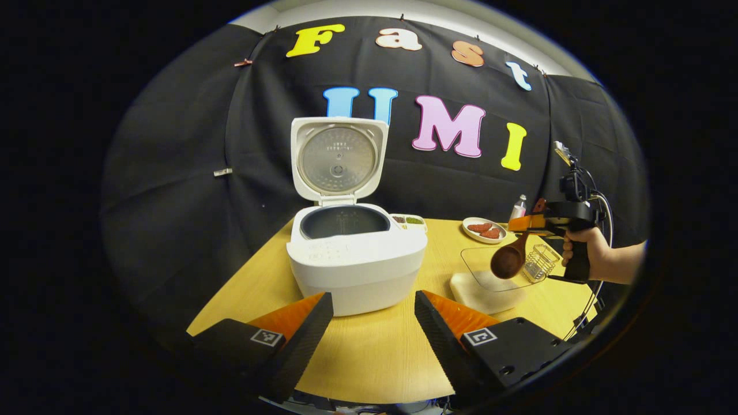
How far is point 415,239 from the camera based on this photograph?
0.902 feet

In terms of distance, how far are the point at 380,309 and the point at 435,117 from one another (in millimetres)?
822

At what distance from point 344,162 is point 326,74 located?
606mm

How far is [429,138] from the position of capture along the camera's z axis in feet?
2.37

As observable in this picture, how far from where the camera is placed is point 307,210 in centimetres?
45.3

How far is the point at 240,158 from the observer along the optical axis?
68.7 cm

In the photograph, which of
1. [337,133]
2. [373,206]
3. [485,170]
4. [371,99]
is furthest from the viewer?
[485,170]

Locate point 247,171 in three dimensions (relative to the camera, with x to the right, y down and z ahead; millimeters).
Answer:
(-595, -214, 719)

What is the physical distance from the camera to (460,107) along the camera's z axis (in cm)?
64.0

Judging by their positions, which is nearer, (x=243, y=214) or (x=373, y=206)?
(x=373, y=206)

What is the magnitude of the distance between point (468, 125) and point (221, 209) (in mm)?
1233

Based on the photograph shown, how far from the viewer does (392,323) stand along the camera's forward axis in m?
0.29

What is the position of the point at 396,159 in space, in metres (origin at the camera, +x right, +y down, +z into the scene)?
(0.109, -0.251, 0.766)

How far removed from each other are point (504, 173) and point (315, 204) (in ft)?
2.91

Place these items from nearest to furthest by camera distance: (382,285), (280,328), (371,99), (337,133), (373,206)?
(280,328)
(382,285)
(337,133)
(373,206)
(371,99)

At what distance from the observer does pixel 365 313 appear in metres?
0.31

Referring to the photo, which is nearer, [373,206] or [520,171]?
[373,206]

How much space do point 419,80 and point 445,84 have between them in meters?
0.12

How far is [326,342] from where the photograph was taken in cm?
23.1

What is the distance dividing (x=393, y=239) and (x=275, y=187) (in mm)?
745

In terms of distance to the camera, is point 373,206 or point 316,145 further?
point 373,206

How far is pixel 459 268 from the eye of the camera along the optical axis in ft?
1.49

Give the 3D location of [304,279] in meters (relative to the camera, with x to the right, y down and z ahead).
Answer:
(-0.097, 0.113, 0.237)
